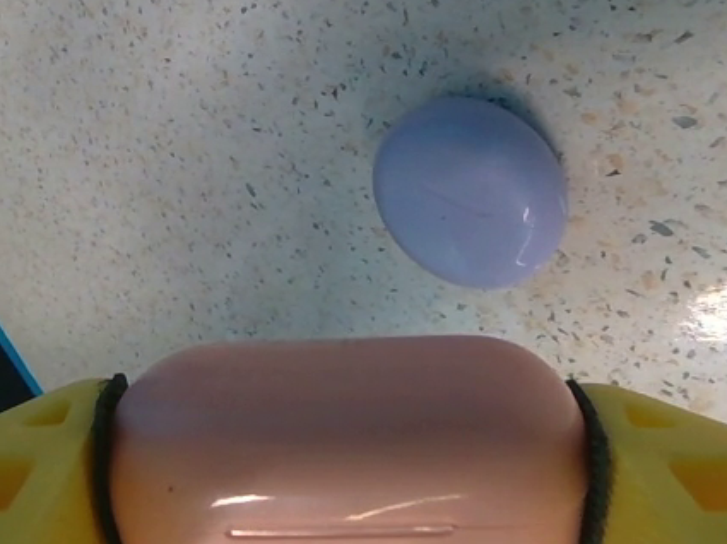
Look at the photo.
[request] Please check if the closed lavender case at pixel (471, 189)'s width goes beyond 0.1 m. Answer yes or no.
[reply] No
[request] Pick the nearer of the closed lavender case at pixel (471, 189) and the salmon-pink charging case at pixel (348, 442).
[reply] The salmon-pink charging case
